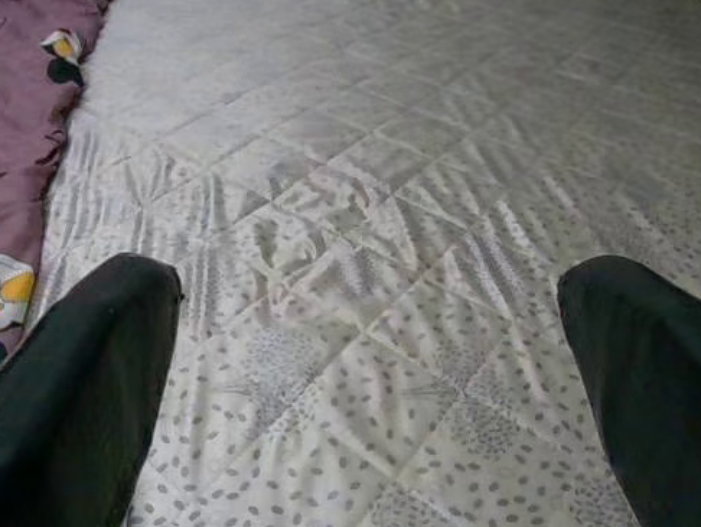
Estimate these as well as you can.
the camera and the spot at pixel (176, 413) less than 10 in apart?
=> No.
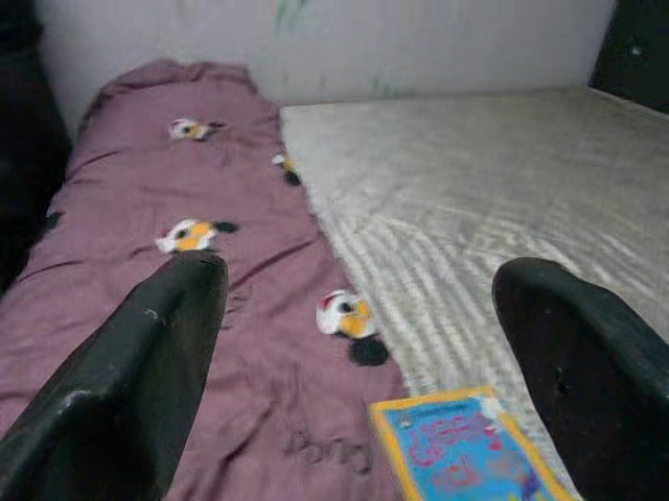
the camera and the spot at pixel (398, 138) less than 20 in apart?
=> No.
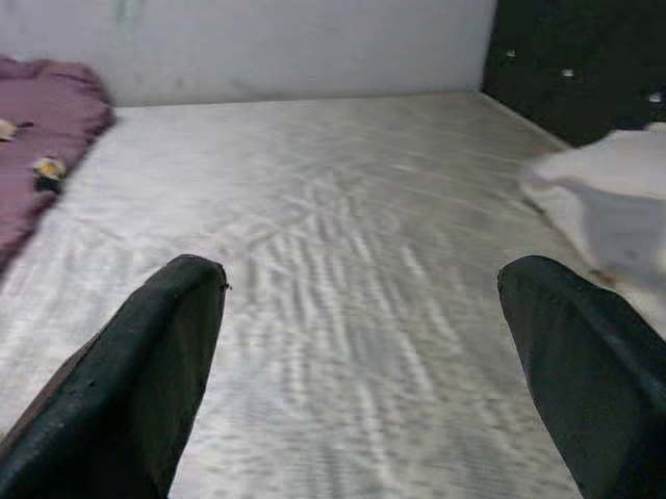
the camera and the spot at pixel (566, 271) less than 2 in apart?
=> No.
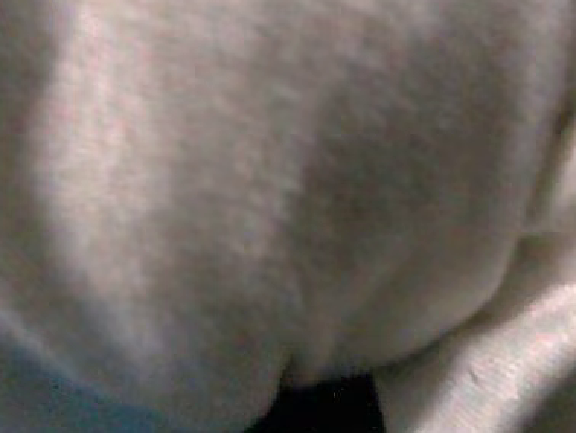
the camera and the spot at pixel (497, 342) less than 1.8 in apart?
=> No.
